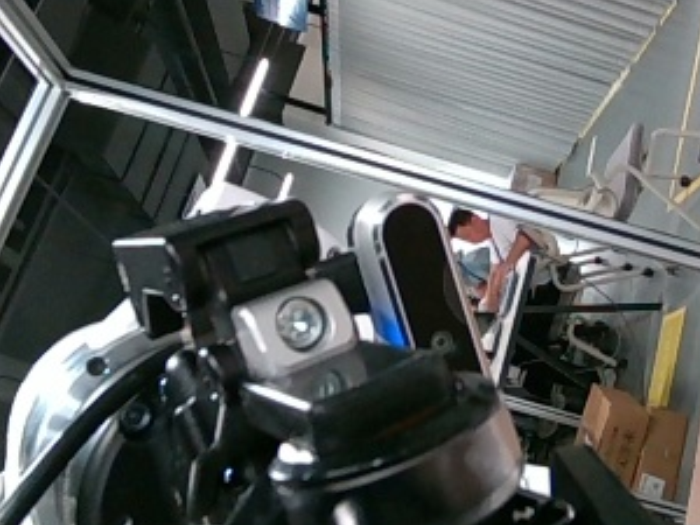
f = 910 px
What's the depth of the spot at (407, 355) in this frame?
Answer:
142 millimeters
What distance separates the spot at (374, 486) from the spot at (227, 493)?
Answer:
110 millimeters
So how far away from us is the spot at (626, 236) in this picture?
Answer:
1473 millimeters
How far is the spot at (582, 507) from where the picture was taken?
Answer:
133 millimeters
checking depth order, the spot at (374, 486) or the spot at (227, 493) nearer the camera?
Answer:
the spot at (374, 486)
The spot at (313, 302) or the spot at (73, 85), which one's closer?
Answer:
the spot at (313, 302)
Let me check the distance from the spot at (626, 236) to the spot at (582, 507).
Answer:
1409 millimeters
